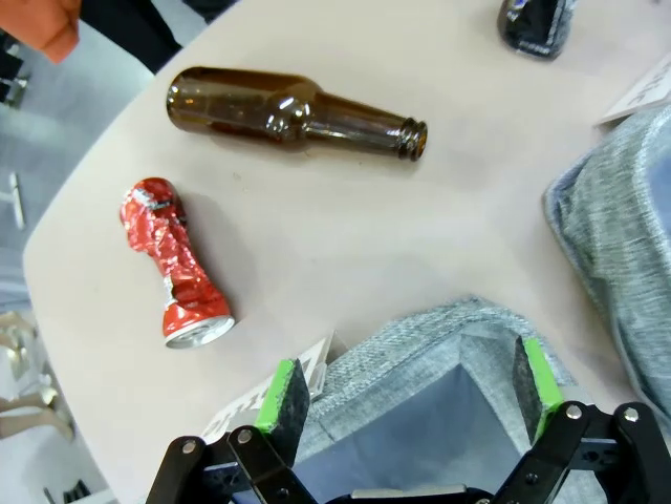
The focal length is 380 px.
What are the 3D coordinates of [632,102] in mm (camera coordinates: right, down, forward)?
(202, -106, 185)

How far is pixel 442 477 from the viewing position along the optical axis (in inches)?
8.75

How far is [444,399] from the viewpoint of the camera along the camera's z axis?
8.96 inches

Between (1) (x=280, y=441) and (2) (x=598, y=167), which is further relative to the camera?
(2) (x=598, y=167)

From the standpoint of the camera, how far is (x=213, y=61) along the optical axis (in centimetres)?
31.2

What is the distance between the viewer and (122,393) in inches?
12.10

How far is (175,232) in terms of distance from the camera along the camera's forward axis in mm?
258

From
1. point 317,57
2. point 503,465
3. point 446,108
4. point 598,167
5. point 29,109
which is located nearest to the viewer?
point 598,167

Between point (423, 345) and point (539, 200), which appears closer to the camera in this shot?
point (423, 345)

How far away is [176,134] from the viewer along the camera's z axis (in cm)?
31.3

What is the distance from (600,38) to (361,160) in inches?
9.02

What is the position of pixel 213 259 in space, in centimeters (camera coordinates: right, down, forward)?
(-9.6, 0.2, 28.9)

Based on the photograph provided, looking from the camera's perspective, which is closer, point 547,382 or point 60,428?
point 547,382

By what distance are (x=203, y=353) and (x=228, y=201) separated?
123mm

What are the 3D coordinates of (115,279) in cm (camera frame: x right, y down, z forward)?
(-20.9, 2.1, 31.9)

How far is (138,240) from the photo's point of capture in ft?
0.883

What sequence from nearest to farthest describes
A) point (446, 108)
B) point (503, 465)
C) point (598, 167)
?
point (598, 167), point (503, 465), point (446, 108)

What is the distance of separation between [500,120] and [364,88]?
10.3cm

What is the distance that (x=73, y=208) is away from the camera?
0.349 meters

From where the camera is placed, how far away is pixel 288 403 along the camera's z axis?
115 mm

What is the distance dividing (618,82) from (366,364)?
0.908 ft

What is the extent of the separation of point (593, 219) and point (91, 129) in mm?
2134

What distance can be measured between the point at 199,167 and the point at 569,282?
0.973ft
